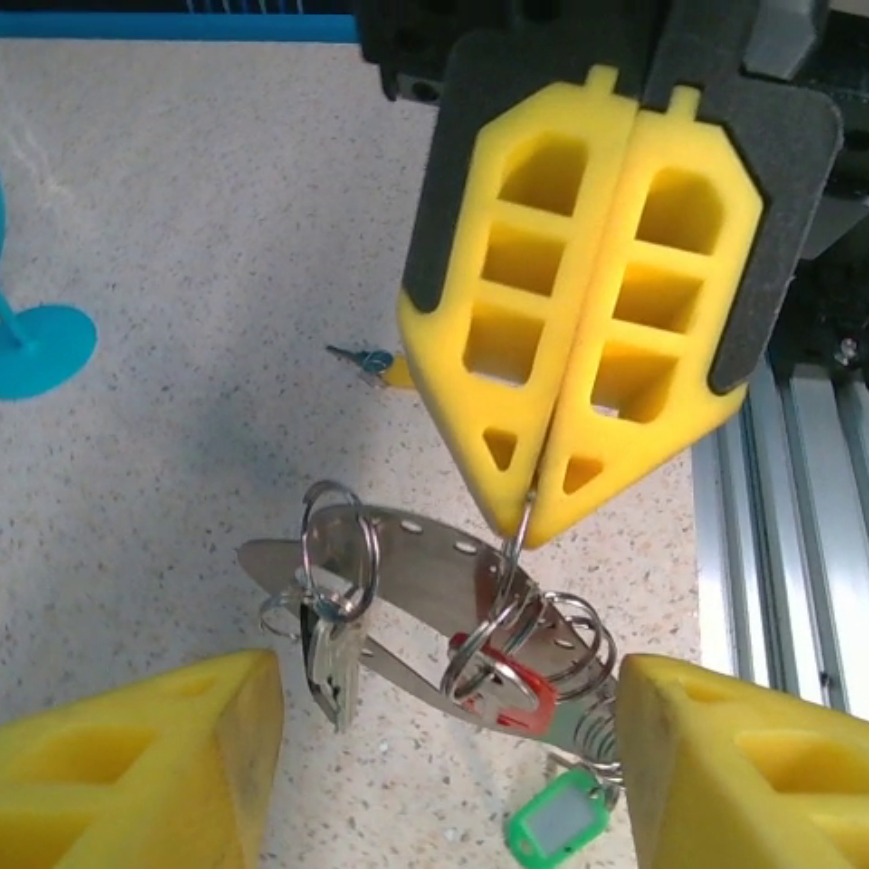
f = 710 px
Operator: Reading the scene left to right like a line of text, which comes first, the green tag @ (560, 822) or the metal rail @ (859, 511)?
Robot: the green tag
Operator: From the viewpoint of someone standing in front of the camera but facing toward the lens, on which side, right or left, does the green tag @ (560, 822) sit relative to the metal rail @ (859, 511)?
Robot: right
